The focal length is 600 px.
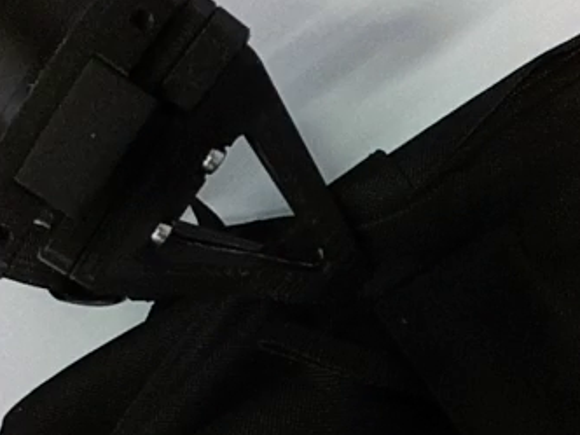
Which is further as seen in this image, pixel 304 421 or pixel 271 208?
pixel 271 208

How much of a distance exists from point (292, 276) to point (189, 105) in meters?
0.06

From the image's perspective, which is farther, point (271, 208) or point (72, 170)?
point (271, 208)

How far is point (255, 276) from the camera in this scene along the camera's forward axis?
0.16 metres

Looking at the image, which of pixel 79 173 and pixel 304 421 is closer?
pixel 79 173

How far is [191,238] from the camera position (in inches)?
5.98

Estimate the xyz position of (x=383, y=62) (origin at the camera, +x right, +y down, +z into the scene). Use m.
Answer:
(0.044, -0.076, 0.284)

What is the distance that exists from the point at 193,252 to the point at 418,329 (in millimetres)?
78

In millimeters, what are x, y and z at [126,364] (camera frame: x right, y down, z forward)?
(-56, 48, 194)

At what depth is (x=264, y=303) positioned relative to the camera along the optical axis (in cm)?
18.3

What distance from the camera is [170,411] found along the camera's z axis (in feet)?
0.57

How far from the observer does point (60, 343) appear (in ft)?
0.80

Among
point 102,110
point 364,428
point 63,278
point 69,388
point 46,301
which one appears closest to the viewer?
point 102,110

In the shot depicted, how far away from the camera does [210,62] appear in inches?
4.65

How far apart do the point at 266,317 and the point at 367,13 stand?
0.18m

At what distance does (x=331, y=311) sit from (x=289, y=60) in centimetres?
14.9

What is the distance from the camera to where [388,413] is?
172mm

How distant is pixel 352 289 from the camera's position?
18.2cm

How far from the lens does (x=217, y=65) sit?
0.393ft

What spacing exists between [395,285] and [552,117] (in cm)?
7.5

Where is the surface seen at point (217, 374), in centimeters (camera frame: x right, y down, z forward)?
(-2.2, 4.7, 17.6)

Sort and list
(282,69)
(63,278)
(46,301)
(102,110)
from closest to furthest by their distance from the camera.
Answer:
(102,110) → (63,278) → (46,301) → (282,69)
